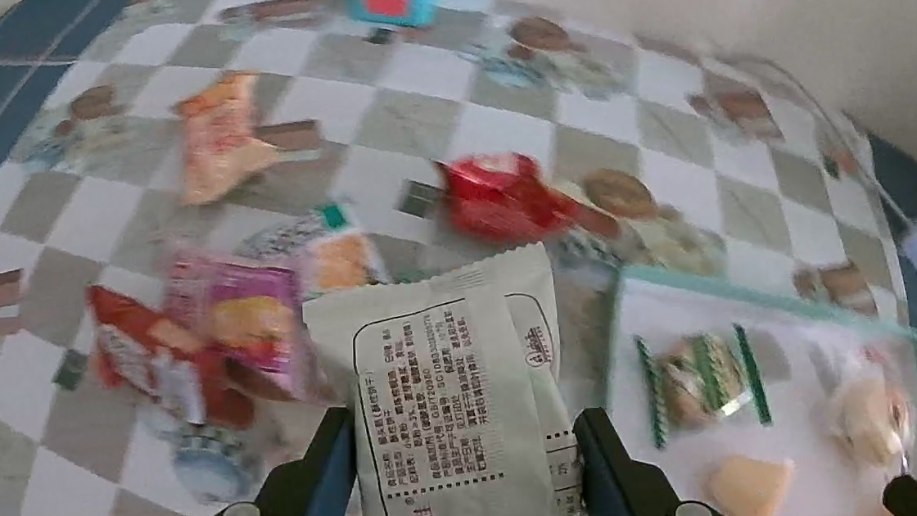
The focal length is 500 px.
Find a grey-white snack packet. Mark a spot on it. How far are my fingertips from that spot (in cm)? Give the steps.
Where the fingertips would meet: at (460, 422), depth: about 13.1 cm
Grey-white snack packet: at (456, 368), depth: about 10.8 cm
Ahead = object depth - fingertip depth = 10.8 - 13.1 = -2.3 cm
Right of the fingertips: about -0.1 cm
Down from the fingertips: about -1.8 cm
Distance = sqrt(ahead^2 + right^2 + down^2) = sqrt((-2.3)^2 + (-0.1)^2 + (-1.8)^2) = 2.9 cm
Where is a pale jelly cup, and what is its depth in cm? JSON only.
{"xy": [751, 486], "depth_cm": 22.4}
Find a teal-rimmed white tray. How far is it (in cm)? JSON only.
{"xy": [751, 294], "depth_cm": 27.6}
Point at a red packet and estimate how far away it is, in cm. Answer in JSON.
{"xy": [497, 196], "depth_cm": 25.6}
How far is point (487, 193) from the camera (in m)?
0.254
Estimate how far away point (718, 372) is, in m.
0.253
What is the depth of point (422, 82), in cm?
35.6
